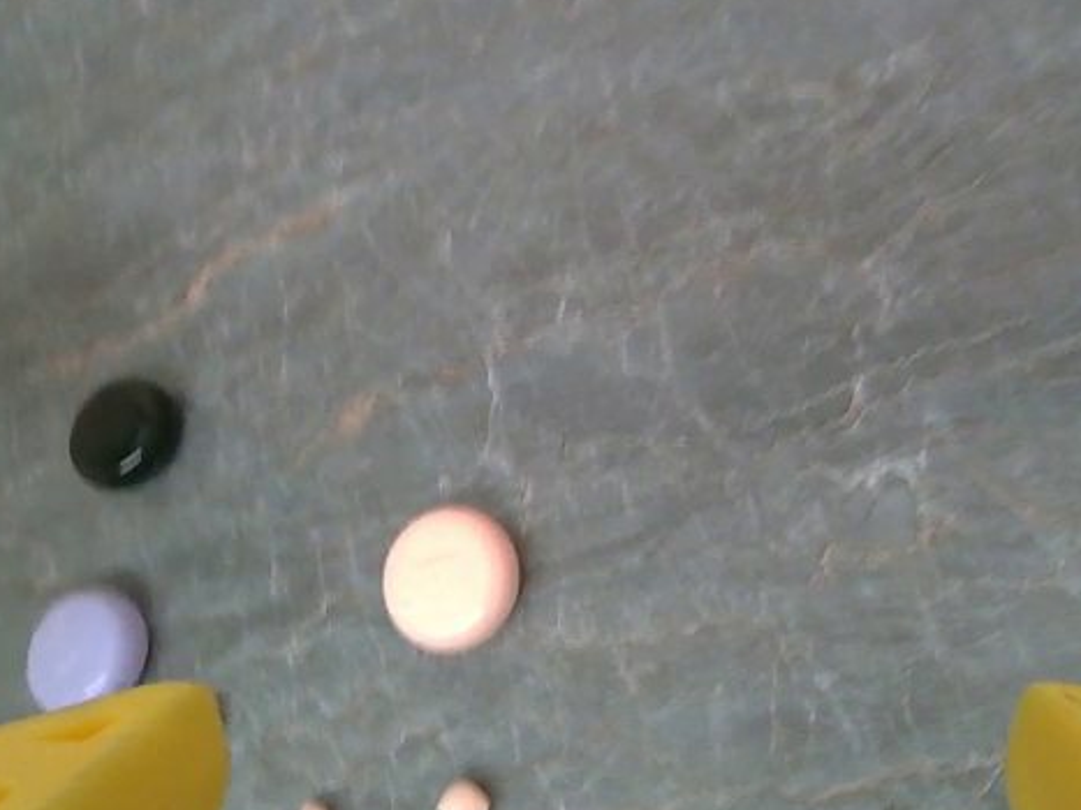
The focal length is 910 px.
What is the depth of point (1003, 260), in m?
0.304
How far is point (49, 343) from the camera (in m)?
0.430
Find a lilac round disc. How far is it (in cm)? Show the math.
Pixel: (89, 644)
Edges: (28, 660), (147, 628)
Size in the image = sqrt((147 - 28)^2 + (660 - 628)^2) = 123 px
Actual size ≈ 4.9 cm
Depth = focal length * actual size / size in the image = 910 * 4.9 / 123 = 36.3 cm
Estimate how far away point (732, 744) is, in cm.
28.4
